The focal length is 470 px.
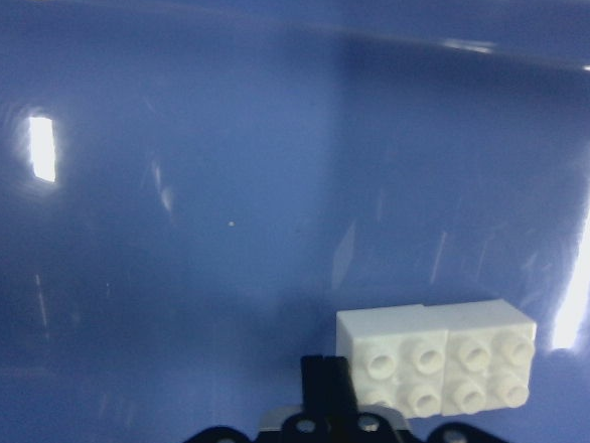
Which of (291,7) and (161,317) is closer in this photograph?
(291,7)

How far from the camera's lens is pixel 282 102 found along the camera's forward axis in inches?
5.62

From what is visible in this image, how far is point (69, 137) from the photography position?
0.439 feet

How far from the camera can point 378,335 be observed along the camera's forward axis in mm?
147

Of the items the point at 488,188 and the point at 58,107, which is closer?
the point at 58,107

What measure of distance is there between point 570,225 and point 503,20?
0.262ft

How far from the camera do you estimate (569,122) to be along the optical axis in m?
0.163

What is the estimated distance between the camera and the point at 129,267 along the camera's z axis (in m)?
0.147

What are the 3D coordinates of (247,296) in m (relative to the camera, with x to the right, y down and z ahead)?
(-0.016, 0.025, 0.157)

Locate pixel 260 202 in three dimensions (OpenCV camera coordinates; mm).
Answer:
(-11, -6, 150)

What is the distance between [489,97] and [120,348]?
14.8 cm

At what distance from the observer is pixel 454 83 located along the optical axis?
0.152 metres

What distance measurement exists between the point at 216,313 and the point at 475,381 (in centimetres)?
8.9

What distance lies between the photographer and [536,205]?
0.556 feet

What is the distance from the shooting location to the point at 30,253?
140 millimetres

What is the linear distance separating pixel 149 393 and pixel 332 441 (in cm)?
7.8

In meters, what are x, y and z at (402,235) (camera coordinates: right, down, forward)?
(0.037, 0.005, 0.162)

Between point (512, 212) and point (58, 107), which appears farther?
point (512, 212)

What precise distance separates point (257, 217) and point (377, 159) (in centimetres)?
4.4

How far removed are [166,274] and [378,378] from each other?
7.5cm

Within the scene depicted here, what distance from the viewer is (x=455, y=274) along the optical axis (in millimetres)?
171
